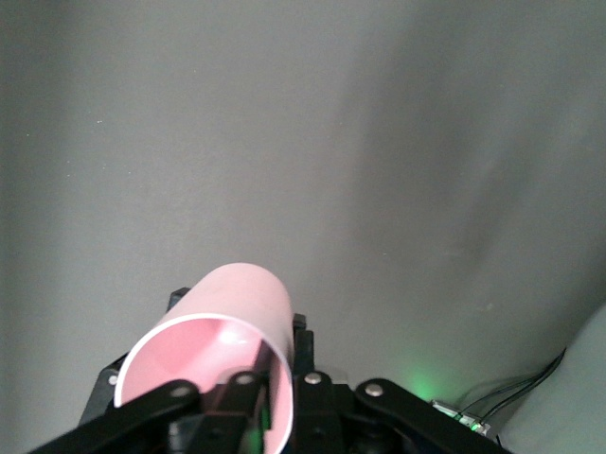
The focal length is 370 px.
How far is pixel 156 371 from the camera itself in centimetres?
16.3

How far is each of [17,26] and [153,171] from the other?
0.798 ft

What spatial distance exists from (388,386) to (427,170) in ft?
1.682

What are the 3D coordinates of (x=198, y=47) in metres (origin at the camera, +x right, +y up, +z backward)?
(-0.146, 0.246, -0.495)

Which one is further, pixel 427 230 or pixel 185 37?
pixel 427 230

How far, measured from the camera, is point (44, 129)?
530 millimetres

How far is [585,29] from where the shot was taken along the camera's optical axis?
502 millimetres

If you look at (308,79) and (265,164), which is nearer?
(308,79)

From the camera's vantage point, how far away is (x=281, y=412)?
14.0 cm

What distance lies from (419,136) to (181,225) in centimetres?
40.3

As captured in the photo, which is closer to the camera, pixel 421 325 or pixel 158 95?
pixel 158 95

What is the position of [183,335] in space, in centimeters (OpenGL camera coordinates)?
(-6.3, -5.5, -18.7)

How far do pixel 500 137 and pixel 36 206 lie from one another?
2.408 feet

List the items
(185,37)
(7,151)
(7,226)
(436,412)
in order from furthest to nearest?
(7,226), (7,151), (185,37), (436,412)

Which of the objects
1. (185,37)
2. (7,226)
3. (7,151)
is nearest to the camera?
(185,37)

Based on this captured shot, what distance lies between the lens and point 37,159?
0.547 m

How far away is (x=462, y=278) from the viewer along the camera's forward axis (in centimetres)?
65.7

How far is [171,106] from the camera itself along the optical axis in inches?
20.63

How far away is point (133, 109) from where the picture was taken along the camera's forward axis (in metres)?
0.523

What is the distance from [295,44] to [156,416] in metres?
0.501

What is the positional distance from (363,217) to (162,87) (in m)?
0.358

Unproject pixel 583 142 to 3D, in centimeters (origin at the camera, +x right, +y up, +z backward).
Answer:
(43.3, 13.4, -56.5)

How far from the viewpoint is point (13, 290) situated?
2.091ft
